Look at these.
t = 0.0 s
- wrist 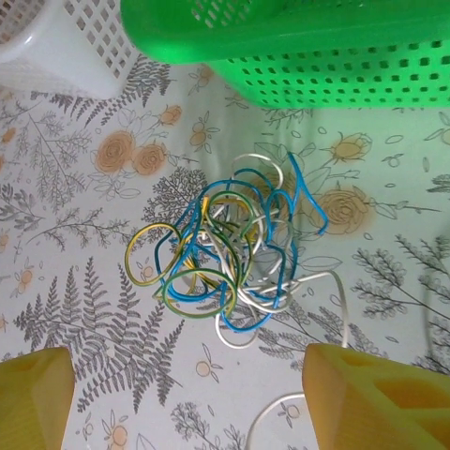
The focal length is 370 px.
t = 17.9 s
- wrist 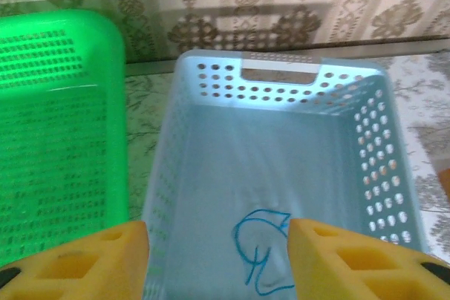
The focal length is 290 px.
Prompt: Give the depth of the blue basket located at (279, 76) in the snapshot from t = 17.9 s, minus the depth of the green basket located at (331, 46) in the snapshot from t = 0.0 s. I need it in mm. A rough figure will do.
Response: 181 mm

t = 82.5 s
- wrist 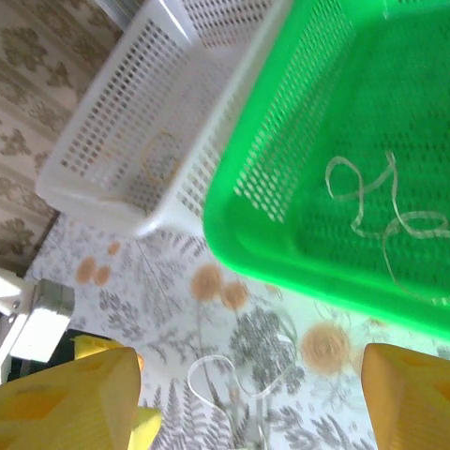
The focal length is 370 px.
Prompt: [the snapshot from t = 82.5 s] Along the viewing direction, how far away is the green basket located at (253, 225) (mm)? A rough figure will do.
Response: 324 mm

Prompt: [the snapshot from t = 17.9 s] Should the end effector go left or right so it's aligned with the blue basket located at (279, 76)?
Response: right

